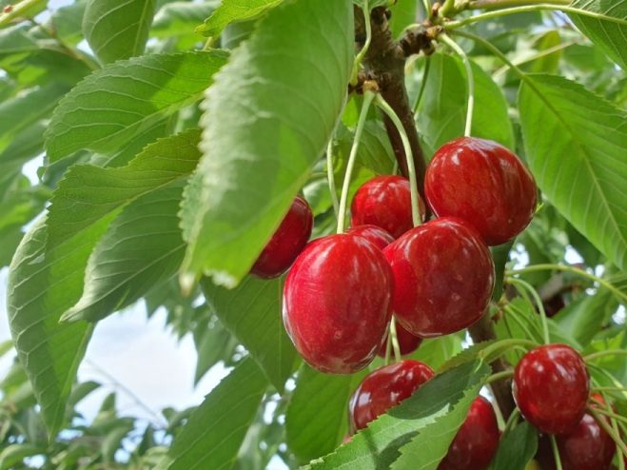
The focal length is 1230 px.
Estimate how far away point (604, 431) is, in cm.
29.2
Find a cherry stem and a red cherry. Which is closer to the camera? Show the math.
Cherry stem: pixel (353, 156), depth ≈ 25.5 cm
Red cherry: pixel (338, 303), depth ≈ 22.9 cm
Compare the depths: 22.9 < 25.5
Closer: red cherry
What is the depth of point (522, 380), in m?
0.29
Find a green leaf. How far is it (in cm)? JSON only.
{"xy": [44, 313], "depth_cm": 30.9}
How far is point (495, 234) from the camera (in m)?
0.26
